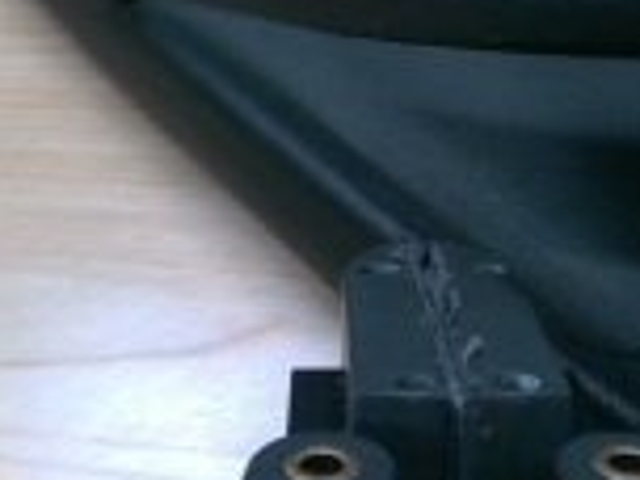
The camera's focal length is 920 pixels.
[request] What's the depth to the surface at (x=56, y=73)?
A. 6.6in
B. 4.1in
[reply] A.
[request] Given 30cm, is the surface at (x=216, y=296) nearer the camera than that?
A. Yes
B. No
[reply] A.
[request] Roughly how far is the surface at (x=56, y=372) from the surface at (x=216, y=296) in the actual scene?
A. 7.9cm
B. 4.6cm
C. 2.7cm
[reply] C.
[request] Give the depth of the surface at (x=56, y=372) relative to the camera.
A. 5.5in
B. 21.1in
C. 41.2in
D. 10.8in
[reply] A.
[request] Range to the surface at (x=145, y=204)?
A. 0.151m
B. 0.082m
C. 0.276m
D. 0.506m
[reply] A.
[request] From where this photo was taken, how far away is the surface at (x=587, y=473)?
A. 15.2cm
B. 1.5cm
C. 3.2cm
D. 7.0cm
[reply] D.
